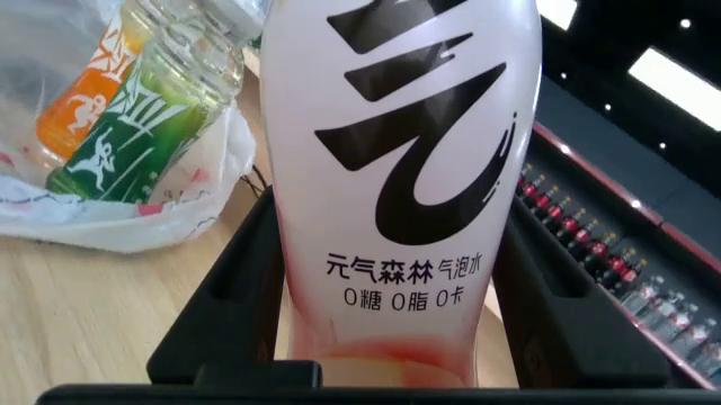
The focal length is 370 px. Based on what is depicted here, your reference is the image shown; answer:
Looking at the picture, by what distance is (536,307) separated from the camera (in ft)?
0.258

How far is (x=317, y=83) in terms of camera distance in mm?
65

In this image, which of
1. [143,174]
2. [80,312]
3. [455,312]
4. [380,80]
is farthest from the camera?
[143,174]

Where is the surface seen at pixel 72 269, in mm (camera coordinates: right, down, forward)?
(-196, 45, 251)

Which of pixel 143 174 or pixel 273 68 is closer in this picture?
pixel 273 68

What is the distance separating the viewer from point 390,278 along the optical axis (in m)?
0.080

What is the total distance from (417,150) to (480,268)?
3.6cm

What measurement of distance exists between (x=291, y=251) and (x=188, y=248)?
1.023 ft

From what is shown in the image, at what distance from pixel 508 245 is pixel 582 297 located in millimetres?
21

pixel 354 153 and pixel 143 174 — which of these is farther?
pixel 143 174

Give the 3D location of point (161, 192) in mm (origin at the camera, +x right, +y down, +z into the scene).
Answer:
(-164, -9, 304)

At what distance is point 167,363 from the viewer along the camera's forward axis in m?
0.064

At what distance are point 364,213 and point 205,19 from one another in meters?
0.240

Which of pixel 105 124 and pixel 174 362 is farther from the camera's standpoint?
pixel 105 124

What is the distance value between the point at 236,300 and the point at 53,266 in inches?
9.51

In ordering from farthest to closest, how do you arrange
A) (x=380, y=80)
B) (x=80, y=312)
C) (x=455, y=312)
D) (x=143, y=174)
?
(x=143, y=174), (x=80, y=312), (x=455, y=312), (x=380, y=80)

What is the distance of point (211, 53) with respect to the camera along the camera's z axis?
24.6cm

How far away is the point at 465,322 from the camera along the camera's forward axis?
0.304 ft

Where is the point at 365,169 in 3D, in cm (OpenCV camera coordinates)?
(0.1, -0.6, 6.9)

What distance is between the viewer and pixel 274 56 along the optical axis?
68mm

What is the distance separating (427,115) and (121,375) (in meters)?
0.250

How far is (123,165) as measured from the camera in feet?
0.845

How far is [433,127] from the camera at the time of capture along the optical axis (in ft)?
0.216
